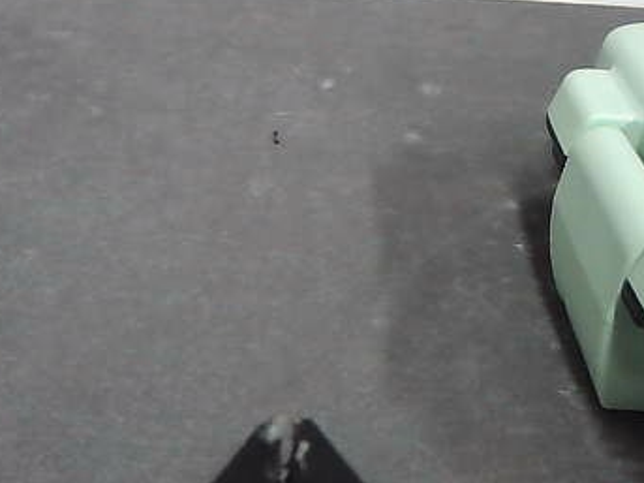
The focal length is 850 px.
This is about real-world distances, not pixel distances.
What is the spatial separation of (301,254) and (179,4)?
341 millimetres

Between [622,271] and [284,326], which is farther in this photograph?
[284,326]

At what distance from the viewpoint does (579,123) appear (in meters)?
0.326

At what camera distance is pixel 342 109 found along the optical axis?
500 mm

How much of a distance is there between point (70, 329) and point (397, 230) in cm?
15.5

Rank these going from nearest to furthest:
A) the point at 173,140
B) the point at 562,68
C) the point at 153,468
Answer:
1. the point at 153,468
2. the point at 173,140
3. the point at 562,68

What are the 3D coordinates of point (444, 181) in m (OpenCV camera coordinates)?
(0.062, -0.030, 0.435)

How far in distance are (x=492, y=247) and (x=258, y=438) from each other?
0.945 feet

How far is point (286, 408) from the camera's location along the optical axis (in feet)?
0.956

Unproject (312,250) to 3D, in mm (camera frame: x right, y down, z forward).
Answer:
(-4, 4, 373)

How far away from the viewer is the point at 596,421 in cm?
29.7

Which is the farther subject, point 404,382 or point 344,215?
point 344,215

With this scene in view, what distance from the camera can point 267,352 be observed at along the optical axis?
315mm

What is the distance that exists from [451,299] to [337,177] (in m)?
0.108

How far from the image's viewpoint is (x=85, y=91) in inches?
19.56

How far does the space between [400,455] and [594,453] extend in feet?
0.211

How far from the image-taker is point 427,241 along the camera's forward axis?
38.6 cm

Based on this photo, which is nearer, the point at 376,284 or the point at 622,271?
the point at 622,271

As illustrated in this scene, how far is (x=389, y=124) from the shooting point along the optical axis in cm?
48.7

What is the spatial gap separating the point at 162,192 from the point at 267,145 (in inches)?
2.88

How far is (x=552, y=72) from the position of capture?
57.1 cm

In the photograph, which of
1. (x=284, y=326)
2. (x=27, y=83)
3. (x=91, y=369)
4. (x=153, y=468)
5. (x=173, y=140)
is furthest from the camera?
(x=27, y=83)

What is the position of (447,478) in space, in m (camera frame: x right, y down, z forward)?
(0.040, 0.075, 0.271)
